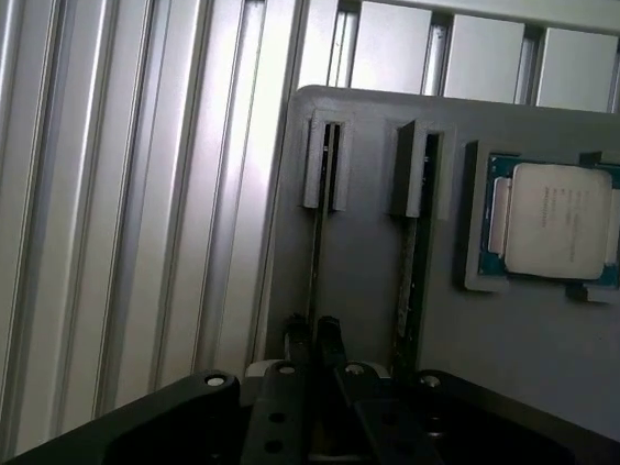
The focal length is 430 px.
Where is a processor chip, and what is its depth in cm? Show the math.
Position in the image: (556, 218)
Endpoints: (550, 277), (565, 165)
Apparent size = sqrt((565 - 550)^2 + (277 - 165)^2) = 113 px
Physical size: about 4.4 cm
Depth = focal length * physical size / apparent size = 430 * 4.4 / 113 = 16.7 cm
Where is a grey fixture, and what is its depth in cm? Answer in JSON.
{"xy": [364, 301], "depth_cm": 18.0}
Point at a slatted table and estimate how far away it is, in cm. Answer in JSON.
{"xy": [90, 213], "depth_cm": 18.6}
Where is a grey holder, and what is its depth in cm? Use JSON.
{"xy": [364, 279], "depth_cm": 18.0}
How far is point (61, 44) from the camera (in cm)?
18.9
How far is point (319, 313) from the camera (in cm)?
17.9
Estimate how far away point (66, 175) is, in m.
0.186
